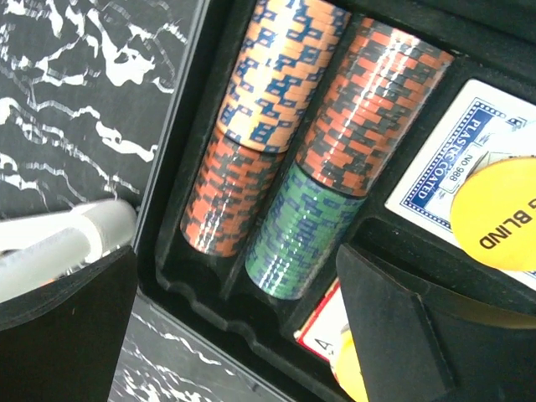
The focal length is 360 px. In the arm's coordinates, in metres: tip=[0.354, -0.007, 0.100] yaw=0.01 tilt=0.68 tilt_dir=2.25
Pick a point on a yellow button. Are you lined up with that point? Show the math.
Yellow button: pixel (524, 205)
Going straight down, the gripper lands at: (273, 217)
Offset right in the picture ≈ 0.101 m
Offset up in the picture ≈ 0.021 m
Picture right, in the arm's axes = (cos(yaw), sin(yaw)) = (cos(0.01), sin(0.01)) = (1.000, 0.010)
Picture up, in the arm's axes = (-sin(yaw), cos(yaw)) = (-0.010, 1.000)
Move = offset right · picture right + offset up · picture up = 0.101 · (1.000, 0.010) + 0.021 · (-0.010, 1.000) = (0.101, 0.022) m
New position = tip + move = (0.354, -0.007) + (0.101, 0.022) = (0.455, 0.015) m
Length of the move = √(0.101² + 0.022²) = 0.103 m
Lined up (within 0.02 m)? 0.103 ≥ 0.02, so no
